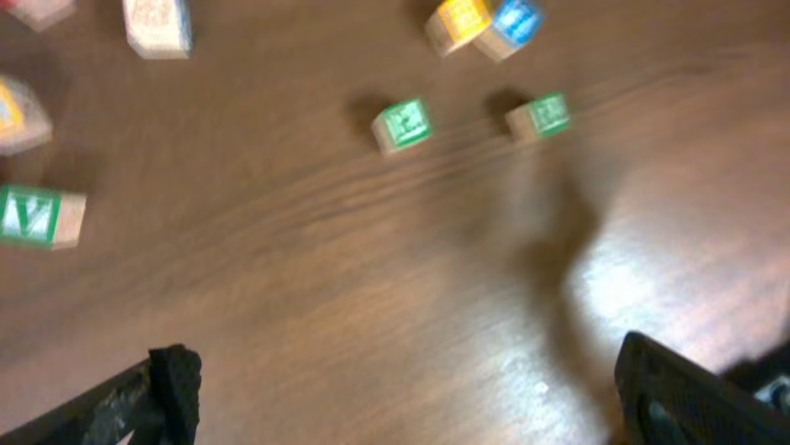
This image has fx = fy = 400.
> What distance lies between the green-bordered cube at pixel (x=401, y=125) and the tips of the gripper? No need to be exact.
~23 cm
